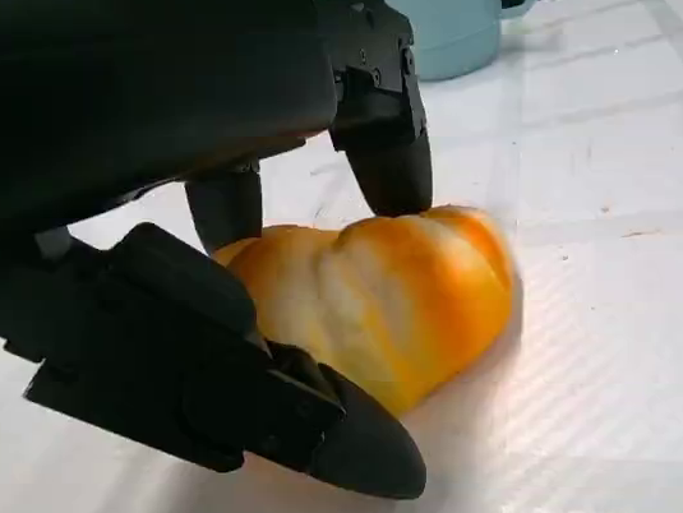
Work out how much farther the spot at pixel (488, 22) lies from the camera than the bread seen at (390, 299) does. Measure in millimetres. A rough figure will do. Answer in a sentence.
Subtracting the depth of the bread seen at (390, 299) from that of the spot at pixel (488, 22) gives 210mm.

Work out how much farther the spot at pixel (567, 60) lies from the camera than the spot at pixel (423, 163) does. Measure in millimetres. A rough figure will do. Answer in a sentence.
Subtracting the depth of the spot at pixel (423, 163) from that of the spot at pixel (567, 60) gives 142mm.

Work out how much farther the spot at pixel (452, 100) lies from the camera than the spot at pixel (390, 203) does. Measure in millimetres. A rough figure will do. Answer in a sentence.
Subtracting the depth of the spot at pixel (390, 203) from that of the spot at pixel (452, 100) gives 151mm.

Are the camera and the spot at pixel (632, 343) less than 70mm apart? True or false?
False.

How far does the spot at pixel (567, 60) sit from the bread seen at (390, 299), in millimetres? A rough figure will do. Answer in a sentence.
A straight line from the bread seen at (390, 299) to the spot at pixel (567, 60) would be 257mm long.

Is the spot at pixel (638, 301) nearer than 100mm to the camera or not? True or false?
False.

